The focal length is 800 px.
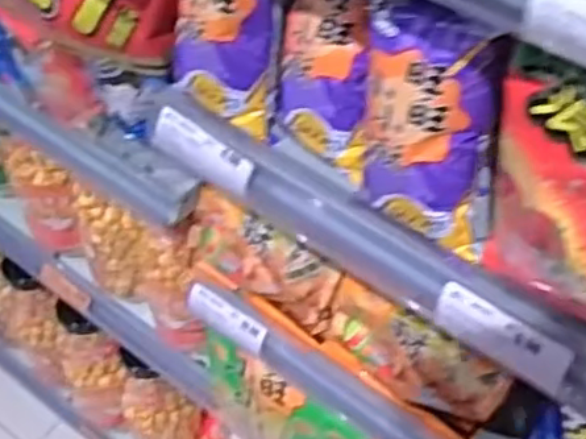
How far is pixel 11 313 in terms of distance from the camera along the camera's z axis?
52.43 inches

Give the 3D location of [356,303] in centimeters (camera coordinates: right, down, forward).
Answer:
(5.6, 7.1, 70.2)

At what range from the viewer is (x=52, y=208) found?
105.5 cm

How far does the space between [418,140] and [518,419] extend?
0.370 meters

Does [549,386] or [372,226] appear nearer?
[549,386]

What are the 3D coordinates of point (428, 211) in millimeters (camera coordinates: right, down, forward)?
(84, -5, 490)

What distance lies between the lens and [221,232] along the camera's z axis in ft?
2.486

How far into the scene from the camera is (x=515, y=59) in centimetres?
39.7

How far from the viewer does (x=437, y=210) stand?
0.488 meters

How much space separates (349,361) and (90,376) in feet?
1.921

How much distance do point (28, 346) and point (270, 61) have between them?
0.873m

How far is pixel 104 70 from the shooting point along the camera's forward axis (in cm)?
68.9

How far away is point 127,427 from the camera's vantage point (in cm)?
127.1

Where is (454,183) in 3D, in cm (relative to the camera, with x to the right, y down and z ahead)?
(9.8, -2.1, 47.7)

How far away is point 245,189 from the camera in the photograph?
609 mm

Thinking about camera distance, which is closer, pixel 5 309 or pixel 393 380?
pixel 393 380

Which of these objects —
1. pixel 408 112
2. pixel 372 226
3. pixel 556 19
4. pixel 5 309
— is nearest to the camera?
pixel 556 19

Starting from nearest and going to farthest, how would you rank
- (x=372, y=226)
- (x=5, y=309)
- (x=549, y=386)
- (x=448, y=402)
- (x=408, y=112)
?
(x=408, y=112) < (x=549, y=386) < (x=372, y=226) < (x=448, y=402) < (x=5, y=309)

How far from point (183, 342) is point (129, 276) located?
0.366 feet

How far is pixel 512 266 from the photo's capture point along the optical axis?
463 millimetres

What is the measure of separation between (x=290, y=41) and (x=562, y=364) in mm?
273

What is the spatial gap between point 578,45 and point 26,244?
955 millimetres

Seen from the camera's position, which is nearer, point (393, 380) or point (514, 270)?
point (514, 270)
